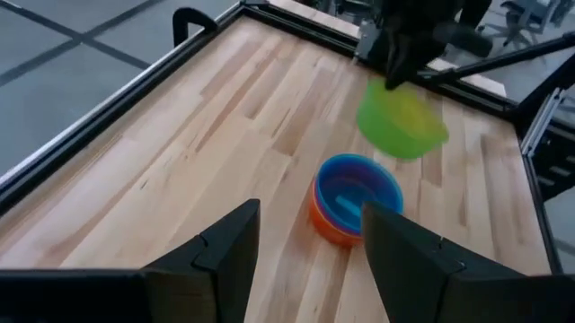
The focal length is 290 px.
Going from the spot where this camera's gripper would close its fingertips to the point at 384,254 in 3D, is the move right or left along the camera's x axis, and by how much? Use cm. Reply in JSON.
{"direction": "right", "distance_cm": 1.8}

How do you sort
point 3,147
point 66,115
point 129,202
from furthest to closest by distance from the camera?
point 66,115
point 3,147
point 129,202

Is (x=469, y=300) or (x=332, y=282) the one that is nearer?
(x=469, y=300)

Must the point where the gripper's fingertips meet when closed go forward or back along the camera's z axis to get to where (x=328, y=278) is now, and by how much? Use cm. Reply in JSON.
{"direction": "forward", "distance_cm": 26.2}

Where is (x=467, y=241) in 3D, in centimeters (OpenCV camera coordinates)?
(28.1, 12.3, 45.6)

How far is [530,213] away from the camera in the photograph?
0.527 meters

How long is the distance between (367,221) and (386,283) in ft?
0.067

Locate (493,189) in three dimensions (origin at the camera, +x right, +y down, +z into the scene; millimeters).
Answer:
(386, 49, 545)

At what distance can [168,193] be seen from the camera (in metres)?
0.395

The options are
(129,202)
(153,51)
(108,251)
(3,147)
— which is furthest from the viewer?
(153,51)

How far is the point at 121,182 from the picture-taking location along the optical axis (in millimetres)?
390

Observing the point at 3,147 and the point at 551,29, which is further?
the point at 551,29

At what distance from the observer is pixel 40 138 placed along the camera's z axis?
1.429m

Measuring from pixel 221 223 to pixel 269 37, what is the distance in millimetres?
696

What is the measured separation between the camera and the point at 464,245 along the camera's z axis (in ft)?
1.479

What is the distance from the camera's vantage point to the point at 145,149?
0.430 metres

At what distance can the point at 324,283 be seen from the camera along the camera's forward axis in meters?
0.367

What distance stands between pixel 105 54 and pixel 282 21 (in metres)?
1.719

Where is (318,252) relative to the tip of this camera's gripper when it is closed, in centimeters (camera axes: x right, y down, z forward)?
(2.9, 10.0, 28.2)

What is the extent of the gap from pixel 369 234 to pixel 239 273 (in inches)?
1.76

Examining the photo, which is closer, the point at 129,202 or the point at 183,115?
the point at 129,202

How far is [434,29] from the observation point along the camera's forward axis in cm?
34.7

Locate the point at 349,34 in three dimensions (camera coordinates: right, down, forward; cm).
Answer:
(16.1, -34.7, 77.3)

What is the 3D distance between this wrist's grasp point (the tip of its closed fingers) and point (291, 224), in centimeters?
30.5

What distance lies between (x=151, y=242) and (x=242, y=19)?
1.933ft

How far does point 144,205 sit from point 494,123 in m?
0.760

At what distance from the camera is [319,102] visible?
1.925 ft
